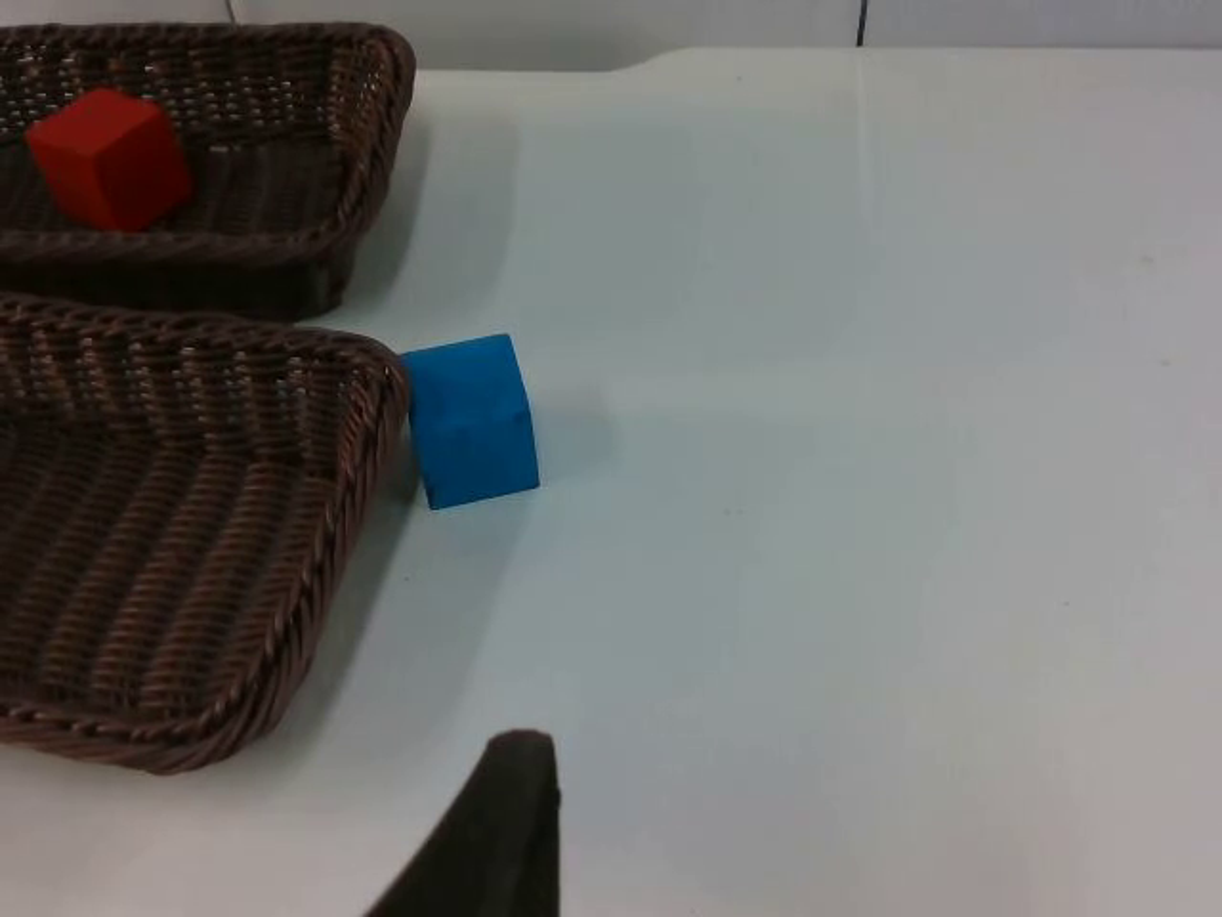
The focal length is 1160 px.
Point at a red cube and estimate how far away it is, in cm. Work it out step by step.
Location: (107, 153)
Edges: (51, 192), (172, 131)
Span in the image = √((172 - 51)² + (192 - 131)²) = 136 px
True span ≈ 7.0 cm
Distance = focal length · true span / span in the image = 1160 · 7.0 / 136 = 59.7 cm
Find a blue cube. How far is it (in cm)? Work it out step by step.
Location: (472, 434)
Edges: (455, 345), (485, 497)
Span in the image = √((485 - 455)² + (497 - 345)²) = 155 px
True span ≈ 6.6 cm
Distance = focal length · true span / span in the image = 1160 · 6.6 / 155 = 49.4 cm
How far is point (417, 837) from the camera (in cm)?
40.7
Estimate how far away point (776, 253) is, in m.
0.60
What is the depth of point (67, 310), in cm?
50.0
